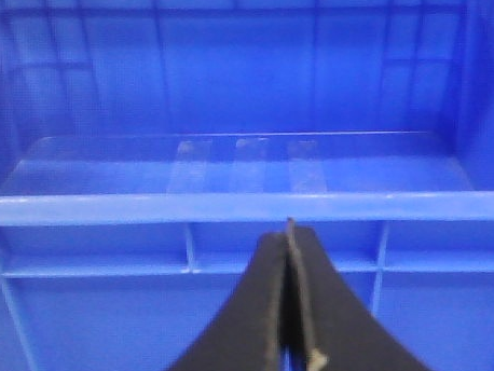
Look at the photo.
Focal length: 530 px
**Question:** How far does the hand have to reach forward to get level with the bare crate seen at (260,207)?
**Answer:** 4.9 centimeters.

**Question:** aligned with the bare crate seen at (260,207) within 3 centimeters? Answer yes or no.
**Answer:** Yes.

